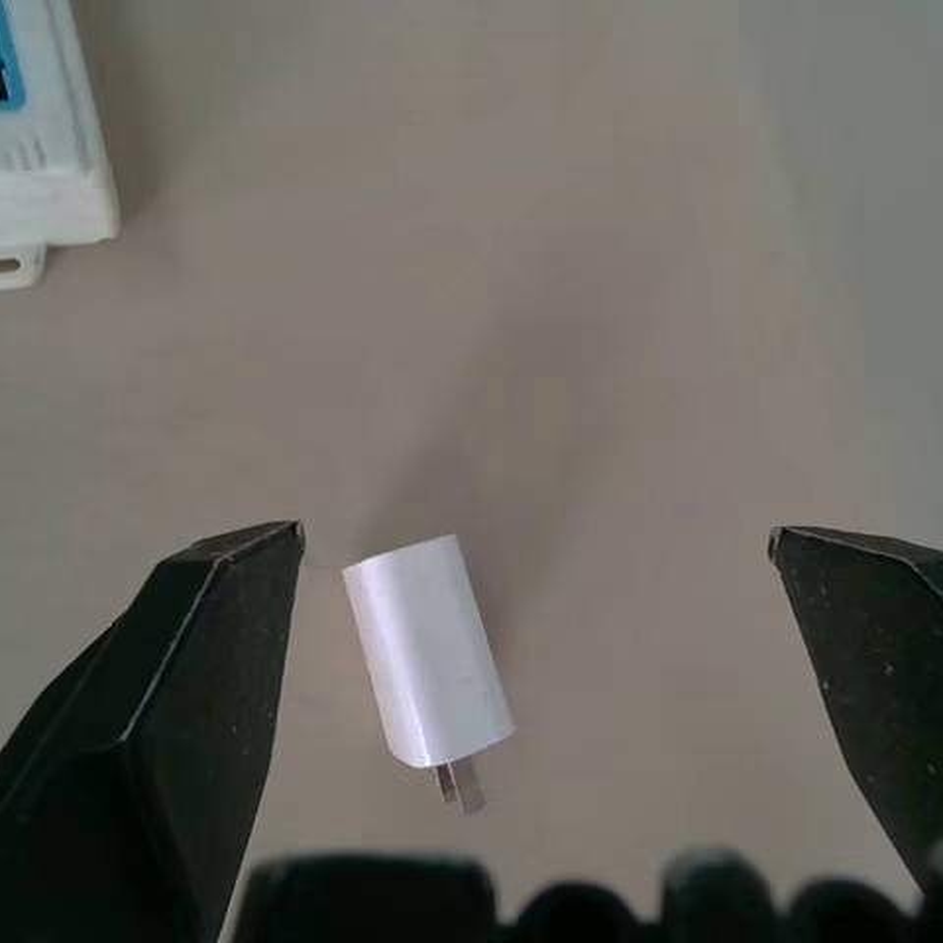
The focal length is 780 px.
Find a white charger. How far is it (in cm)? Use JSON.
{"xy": [431, 647], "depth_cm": 18.8}
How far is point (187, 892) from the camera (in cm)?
6.6
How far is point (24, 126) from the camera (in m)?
0.166
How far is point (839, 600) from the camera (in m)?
0.088
